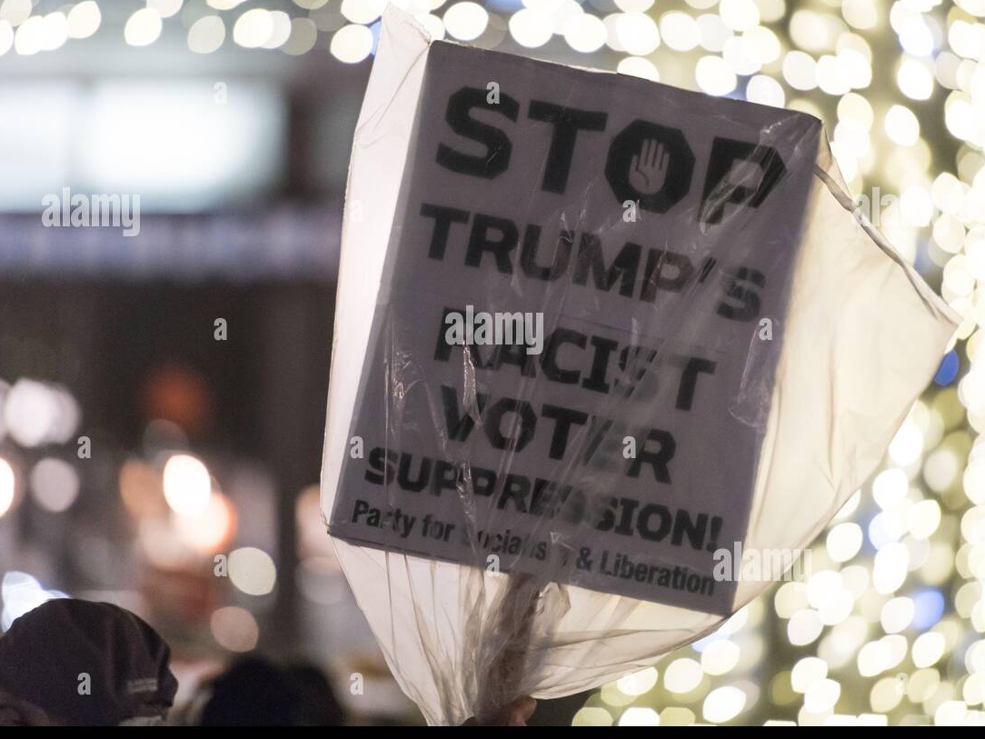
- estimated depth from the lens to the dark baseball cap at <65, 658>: 1.49 m.
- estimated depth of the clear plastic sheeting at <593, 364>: 1.31 m.
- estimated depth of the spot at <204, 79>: 1.77 m.
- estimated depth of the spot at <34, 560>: 1.78 m.
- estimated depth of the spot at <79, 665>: 1.48 m.
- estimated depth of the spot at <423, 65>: 1.28 m.
